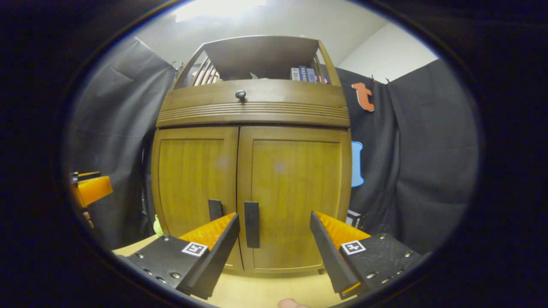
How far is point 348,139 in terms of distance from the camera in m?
0.32

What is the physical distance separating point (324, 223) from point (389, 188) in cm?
95.6

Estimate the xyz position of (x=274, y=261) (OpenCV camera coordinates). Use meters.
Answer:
(-0.002, 0.344, 0.290)

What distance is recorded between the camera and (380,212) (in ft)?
2.32

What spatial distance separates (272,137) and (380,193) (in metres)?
0.97

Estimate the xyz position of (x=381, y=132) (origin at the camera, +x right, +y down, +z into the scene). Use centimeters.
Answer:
(82.7, -21.7, 81.1)

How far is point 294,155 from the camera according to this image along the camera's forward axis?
0.31m

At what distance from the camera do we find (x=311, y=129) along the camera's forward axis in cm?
31.7

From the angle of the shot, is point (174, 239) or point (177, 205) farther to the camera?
point (177, 205)

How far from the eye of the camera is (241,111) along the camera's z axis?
313 millimetres

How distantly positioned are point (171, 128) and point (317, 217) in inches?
17.09

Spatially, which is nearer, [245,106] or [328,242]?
[328,242]

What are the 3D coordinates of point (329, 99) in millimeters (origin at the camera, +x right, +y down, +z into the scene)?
(151, -183, 326)

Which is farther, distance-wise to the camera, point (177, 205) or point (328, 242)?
point (177, 205)

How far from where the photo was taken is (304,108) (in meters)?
0.32

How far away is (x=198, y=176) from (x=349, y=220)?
577mm

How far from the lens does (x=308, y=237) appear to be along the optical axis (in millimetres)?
294

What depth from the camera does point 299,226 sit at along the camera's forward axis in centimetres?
29.5

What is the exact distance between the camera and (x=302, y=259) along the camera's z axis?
29.3 centimetres

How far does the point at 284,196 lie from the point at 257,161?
10.9 centimetres

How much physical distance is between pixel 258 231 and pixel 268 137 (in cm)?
25.1
